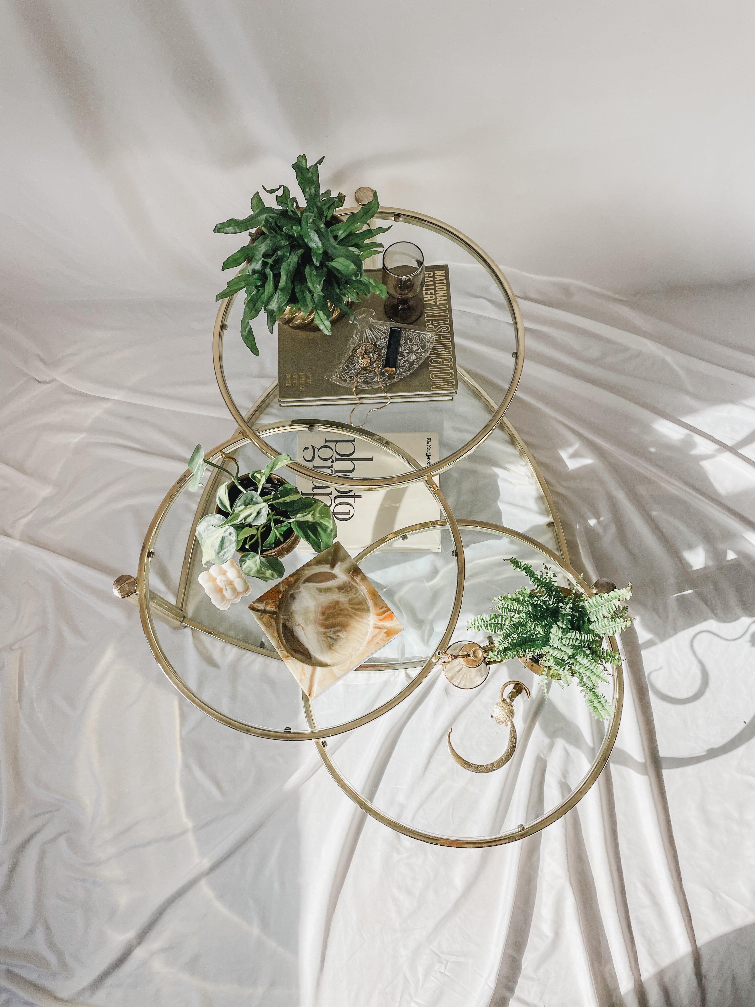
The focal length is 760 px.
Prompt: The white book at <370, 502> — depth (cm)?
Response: 123.4cm

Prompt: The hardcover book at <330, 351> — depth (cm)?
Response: 114.1cm

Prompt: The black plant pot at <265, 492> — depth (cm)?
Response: 104.2cm

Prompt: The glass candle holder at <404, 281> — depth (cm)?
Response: 111.9cm

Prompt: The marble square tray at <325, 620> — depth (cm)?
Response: 107.7cm

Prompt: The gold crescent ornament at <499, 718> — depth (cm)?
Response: 109.0cm

